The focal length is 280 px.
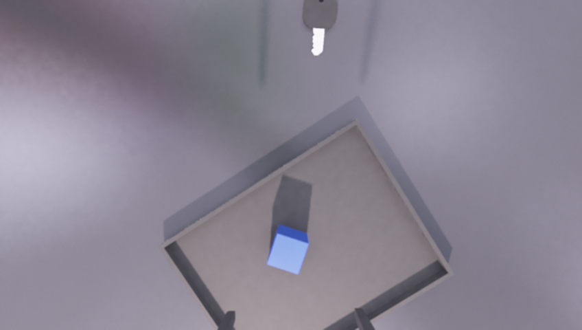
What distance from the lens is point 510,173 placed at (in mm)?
233

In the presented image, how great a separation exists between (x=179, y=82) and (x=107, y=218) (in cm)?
12.8

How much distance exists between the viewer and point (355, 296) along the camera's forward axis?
238mm

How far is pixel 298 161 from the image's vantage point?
0.222 metres

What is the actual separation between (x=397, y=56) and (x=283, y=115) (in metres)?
0.102

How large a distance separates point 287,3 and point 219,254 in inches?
8.26

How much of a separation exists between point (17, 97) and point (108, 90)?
74mm

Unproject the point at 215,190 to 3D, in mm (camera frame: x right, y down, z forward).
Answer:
(-63, 21, 235)

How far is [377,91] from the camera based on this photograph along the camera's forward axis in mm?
230

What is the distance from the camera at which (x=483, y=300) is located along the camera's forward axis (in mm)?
240

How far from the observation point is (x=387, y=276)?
9.31 inches

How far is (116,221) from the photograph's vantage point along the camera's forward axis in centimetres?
23.8

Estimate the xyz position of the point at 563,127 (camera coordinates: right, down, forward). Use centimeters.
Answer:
(22.1, -3.0, 23.1)

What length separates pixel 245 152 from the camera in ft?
0.766
